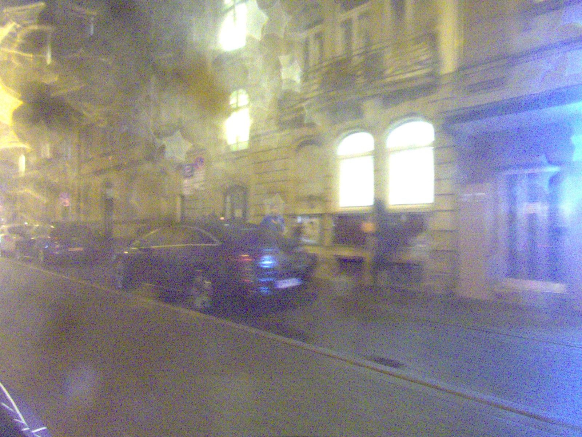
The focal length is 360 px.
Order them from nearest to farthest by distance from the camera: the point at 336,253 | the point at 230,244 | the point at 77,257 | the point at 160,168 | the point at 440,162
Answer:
the point at 230,244 < the point at 440,162 < the point at 336,253 < the point at 77,257 < the point at 160,168

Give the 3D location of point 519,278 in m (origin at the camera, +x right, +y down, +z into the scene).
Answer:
(4.17, 1.07, 6.55)

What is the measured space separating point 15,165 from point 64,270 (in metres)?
27.5

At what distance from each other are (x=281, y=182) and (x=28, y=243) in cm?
1039

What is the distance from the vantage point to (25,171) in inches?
1242

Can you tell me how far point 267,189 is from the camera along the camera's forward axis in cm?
1070

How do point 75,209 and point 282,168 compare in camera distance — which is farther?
point 75,209

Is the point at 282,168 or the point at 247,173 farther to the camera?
the point at 247,173

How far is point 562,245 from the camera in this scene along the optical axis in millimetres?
6134

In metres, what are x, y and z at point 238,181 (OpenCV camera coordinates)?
(-1.73, -1.18, 11.91)

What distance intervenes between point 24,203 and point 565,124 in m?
37.6

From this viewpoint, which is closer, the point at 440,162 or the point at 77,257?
the point at 440,162

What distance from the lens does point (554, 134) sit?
5.89 m

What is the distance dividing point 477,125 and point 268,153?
587cm

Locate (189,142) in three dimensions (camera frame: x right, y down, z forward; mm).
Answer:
(-3667, -2680, 13223)

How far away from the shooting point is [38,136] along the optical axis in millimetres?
26709

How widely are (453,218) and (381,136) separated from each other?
244 centimetres

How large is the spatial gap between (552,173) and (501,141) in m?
0.99

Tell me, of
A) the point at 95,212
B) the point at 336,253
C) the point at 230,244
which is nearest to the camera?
the point at 230,244

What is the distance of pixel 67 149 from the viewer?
2316 centimetres

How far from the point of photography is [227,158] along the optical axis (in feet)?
39.6

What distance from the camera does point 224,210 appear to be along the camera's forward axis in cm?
1271

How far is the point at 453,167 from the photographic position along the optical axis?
706 centimetres
